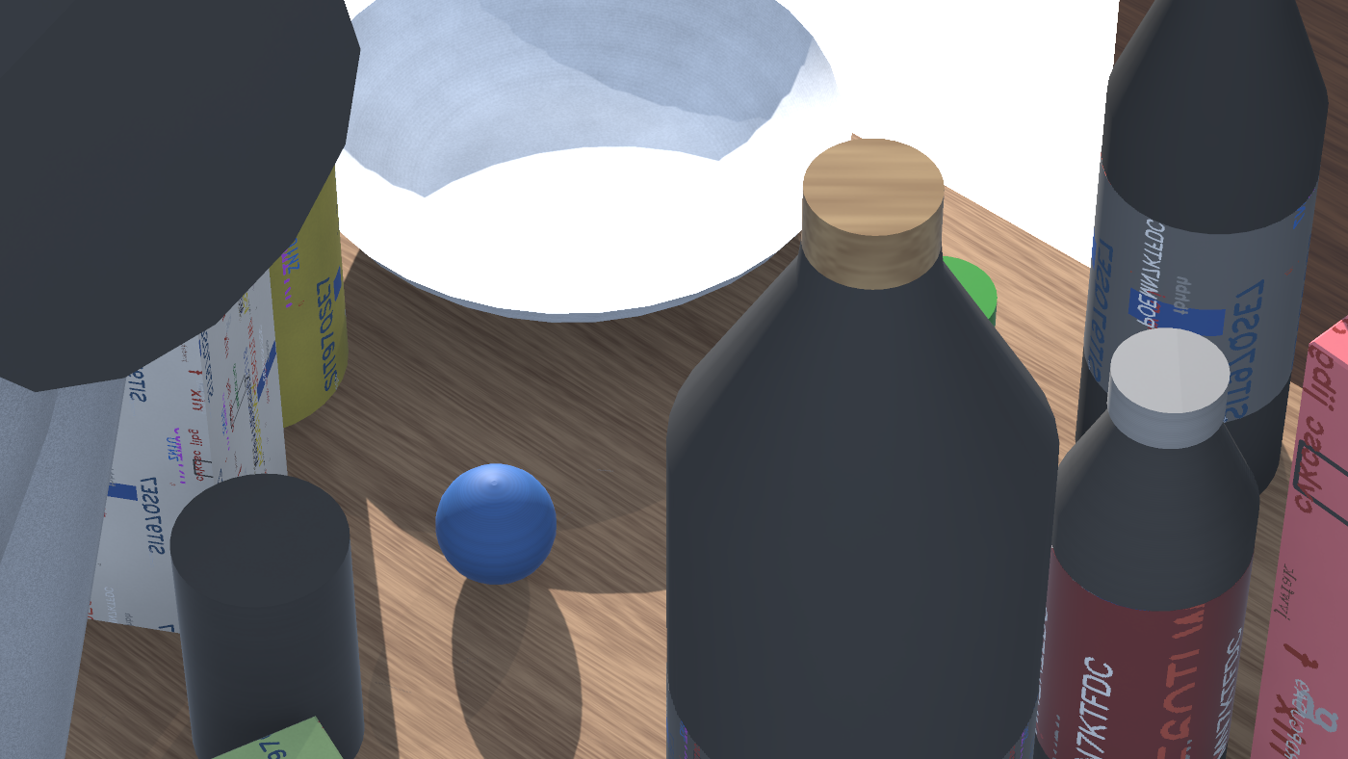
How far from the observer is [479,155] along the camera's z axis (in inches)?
56.12

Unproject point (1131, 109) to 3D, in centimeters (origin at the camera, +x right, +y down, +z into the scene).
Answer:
(12.3, -7.2, 123.3)

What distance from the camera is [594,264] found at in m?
1.392

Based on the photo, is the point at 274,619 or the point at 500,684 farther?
the point at 500,684

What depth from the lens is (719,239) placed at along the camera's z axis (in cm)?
139.6

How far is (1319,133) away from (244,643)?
0.319m

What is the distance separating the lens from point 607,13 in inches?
57.18

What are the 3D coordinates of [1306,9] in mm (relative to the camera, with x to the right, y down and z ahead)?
(249, -146, 1811)

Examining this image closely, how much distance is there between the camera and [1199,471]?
1161 millimetres

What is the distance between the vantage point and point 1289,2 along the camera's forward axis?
1.215m

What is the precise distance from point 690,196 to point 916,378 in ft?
1.427

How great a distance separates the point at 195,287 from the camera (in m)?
0.810

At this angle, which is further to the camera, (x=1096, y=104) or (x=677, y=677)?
(x=1096, y=104)

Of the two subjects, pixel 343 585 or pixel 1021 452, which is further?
pixel 343 585

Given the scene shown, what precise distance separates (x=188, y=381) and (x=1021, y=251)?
0.301m

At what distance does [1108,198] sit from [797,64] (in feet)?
0.616

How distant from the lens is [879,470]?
3.243 feet

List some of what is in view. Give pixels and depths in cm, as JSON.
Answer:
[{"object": "bottle", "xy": [1149, 564], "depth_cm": 116.9}, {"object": "bowl", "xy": [583, 147], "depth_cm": 142.8}]
